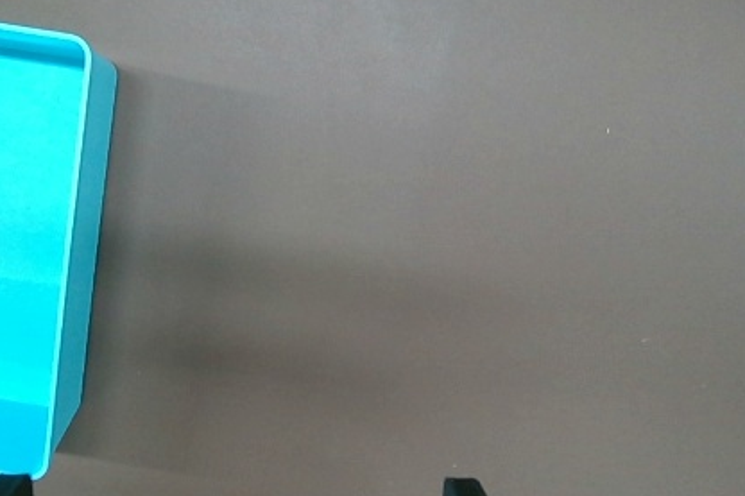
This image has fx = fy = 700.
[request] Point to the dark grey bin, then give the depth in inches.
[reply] Not in frame.
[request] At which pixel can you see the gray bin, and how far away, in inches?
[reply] No gray bin visible.
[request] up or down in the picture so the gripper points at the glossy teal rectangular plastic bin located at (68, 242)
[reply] Up.
